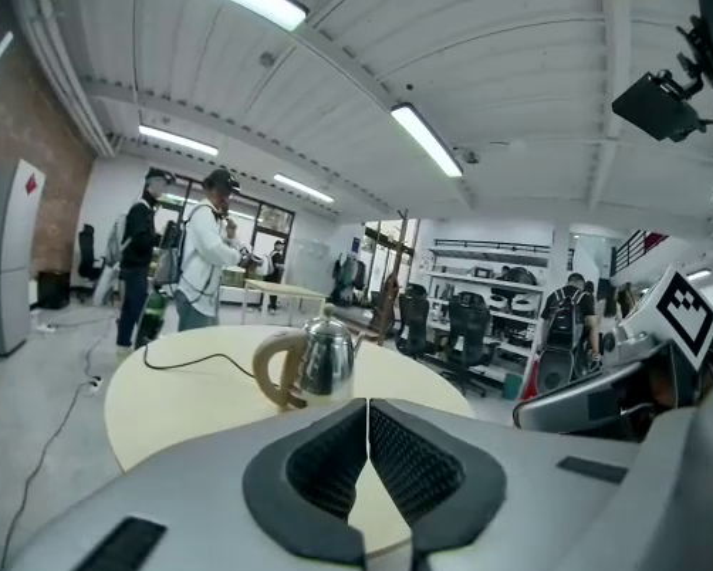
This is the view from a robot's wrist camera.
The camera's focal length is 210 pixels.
The spot at pixel [502, 328] is how far from the camera?
[A] 10.76 m
[B] 5.59 m
[C] 2.90 m
[D] 1.51 m
[C] 2.90 m
Give the 3D distance separating the spot at pixel [216, 188] and the spot at pixel [502, 328].
[A] 3.84 m
[B] 2.13 m
[A] 3.84 m
Who is nearer to the camera, the spot at pixel [243, 129] or the spot at pixel [216, 188]?
[A] the spot at pixel [216, 188]
[B] the spot at pixel [243, 129]
[A] the spot at pixel [216, 188]
Which has more distance from the camera: the spot at pixel [540, 165] or the spot at pixel [513, 269]?
[A] the spot at pixel [513, 269]
[B] the spot at pixel [540, 165]
[A] the spot at pixel [513, 269]
Quick one: depth of the spot at pixel [517, 379]?
[A] 2.22 m
[B] 1.17 m
[A] 2.22 m
Say the depth of the spot at pixel [472, 341].
[A] 3.23 m
[B] 2.16 m
[B] 2.16 m
Kindly provide the distance between the spot at pixel [472, 341] and the spot at pixel [517, 379].
[A] 1.96 m
[B] 0.99 m
[B] 0.99 m
